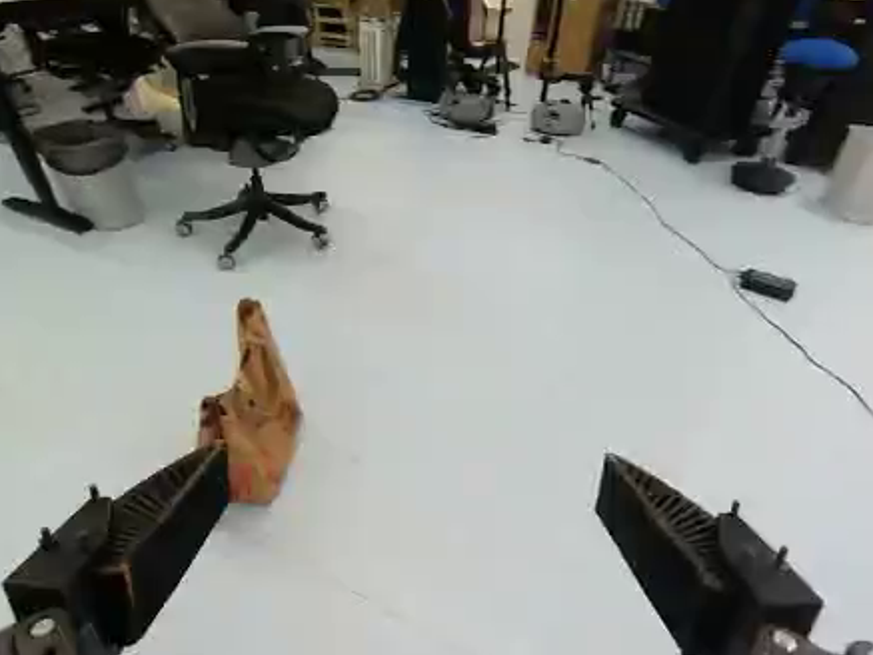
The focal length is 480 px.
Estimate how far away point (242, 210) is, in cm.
210.2
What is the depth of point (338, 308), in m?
1.726
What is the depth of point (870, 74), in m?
2.406
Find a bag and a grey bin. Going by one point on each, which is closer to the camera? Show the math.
Bag: pixel (258, 418), depth: about 109.1 cm
Grey bin: pixel (92, 178), depth: about 196.8 cm
Comparison: 109.1 < 196.8
Closer: bag
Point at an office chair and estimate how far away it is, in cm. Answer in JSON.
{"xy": [252, 104], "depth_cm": 164.3}
